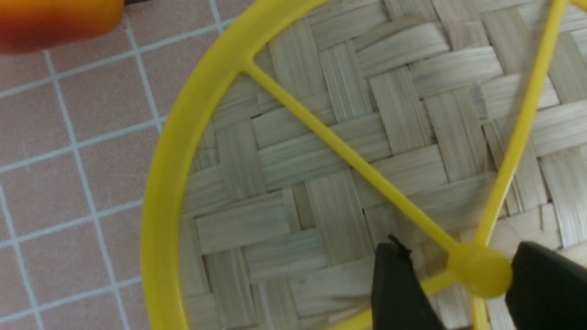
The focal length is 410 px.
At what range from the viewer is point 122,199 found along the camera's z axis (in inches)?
8.80

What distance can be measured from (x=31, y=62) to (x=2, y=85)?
2.0cm

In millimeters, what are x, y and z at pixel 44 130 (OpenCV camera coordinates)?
(-133, -21, 221)

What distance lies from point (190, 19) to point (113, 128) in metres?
0.071

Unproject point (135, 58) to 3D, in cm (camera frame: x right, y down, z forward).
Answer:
(-8.6, -6.0, 22.3)

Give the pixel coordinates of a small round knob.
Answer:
[480,276]

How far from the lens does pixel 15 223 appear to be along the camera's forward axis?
0.225 meters

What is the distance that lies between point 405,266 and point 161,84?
17.1 cm

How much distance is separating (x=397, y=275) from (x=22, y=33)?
182 millimetres

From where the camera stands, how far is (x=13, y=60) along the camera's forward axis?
0.223m

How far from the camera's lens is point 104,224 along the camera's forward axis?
0.224m

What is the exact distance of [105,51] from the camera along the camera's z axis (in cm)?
22.3

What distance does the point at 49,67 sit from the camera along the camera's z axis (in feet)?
0.727

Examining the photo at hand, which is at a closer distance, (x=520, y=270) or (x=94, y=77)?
(x=520, y=270)

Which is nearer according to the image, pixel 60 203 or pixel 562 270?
pixel 562 270

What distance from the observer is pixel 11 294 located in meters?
0.227

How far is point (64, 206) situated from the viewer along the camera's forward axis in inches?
8.80
